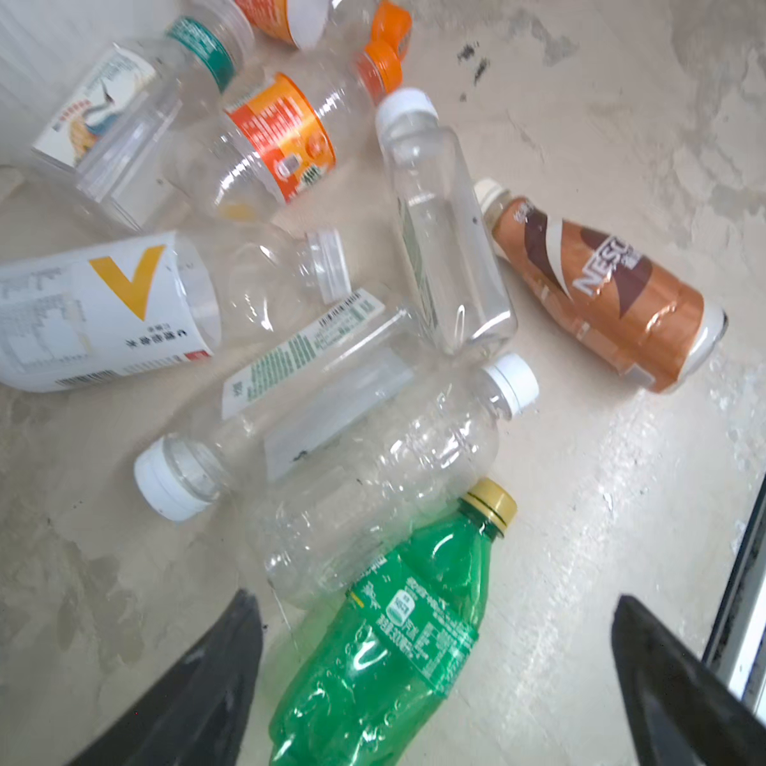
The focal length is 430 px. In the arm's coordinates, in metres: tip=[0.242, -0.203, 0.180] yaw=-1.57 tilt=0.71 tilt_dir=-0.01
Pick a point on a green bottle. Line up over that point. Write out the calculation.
Green bottle: pixel (372, 684)
Where the gripper would land: (430, 538)
Error right in the picture: about -0.027 m
Error up in the picture: about -0.060 m
Picture right, in the arm's axes = (cos(yaw), sin(yaw)) = (cos(-1.57), sin(-1.57)) = (0.001, -1.000)
Picture up, in the arm's axes = (-sin(yaw), cos(yaw)) = (1.000, 0.001)
Move = error right * picture right + error up * picture up = -0.027 * (0.001, -1.000) + (-0.060) * (1.000, 0.001) = (-0.060, 0.027) m
New position = tip + move = (0.242, -0.203) + (-0.060, 0.027) = (0.182, -0.176) m
Distance to move = sqrt((-0.060)^2 + 0.027^2) = 0.066 m
Lined up to begin with (within 0.02 m)? 0.066 >= 0.02, so no
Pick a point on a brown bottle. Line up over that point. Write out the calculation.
Brown bottle: pixel (615, 299)
Where the gripper would land: (430, 538)
Error right in the picture: about 0.101 m
Error up in the picture: about 0.117 m
Picture right, in the arm's axes = (cos(yaw), sin(yaw)) = (cos(-1.57), sin(-1.57)) = (0.001, -1.000)
Picture up, in the arm's axes = (-sin(yaw), cos(yaw)) = (1.000, 0.001)
Move = error right * picture right + error up * picture up = 0.101 * (0.001, -1.000) + 0.117 * (1.000, 0.001) = (0.117, -0.101) m
New position = tip + move = (0.242, -0.203) + (0.117, -0.101) = (0.359, -0.304) m
Distance to move = sqrt(0.117^2 + (-0.101)^2) = 0.155 m
Lined up to begin with (within 0.02 m)? 0.155 >= 0.02, so no
